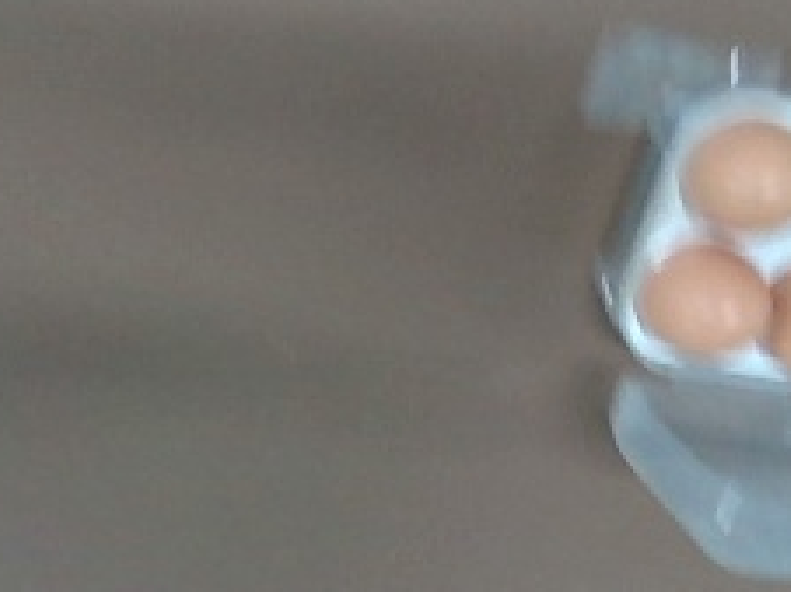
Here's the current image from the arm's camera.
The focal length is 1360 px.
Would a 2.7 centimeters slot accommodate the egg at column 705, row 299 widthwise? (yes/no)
No.
